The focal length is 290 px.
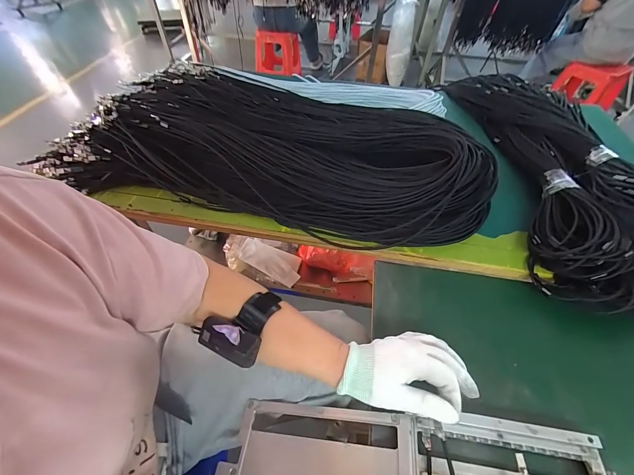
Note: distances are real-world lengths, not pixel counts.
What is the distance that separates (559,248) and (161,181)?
630 millimetres

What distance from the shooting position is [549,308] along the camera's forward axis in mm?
419

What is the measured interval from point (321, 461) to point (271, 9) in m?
2.793

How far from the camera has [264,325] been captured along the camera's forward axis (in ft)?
1.121

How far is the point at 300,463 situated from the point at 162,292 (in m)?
0.236

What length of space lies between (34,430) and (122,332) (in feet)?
0.296

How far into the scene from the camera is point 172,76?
676mm

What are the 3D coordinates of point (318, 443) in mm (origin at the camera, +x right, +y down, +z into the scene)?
(2, 228, 324)

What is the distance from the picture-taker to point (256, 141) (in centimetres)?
54.7

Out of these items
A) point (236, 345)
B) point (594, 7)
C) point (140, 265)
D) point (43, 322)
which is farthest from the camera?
point (594, 7)

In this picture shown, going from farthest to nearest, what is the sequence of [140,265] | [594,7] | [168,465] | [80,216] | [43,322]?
1. [594,7]
2. [168,465]
3. [140,265]
4. [80,216]
5. [43,322]

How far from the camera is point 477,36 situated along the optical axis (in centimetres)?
223.4

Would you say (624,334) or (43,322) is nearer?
(43,322)

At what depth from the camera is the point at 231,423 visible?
15.51 inches

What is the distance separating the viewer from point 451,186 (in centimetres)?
43.5

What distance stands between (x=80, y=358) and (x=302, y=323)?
8.02 inches

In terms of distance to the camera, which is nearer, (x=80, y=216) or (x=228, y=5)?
(x=80, y=216)

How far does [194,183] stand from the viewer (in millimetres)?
507

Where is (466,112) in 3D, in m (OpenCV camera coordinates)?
(0.376, -0.316, 0.739)

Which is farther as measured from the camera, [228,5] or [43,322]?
[228,5]

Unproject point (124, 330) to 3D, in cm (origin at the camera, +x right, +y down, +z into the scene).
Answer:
(-17.7, 8.5, 27.0)

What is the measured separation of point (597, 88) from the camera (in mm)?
1934

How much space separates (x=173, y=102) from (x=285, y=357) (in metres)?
0.598
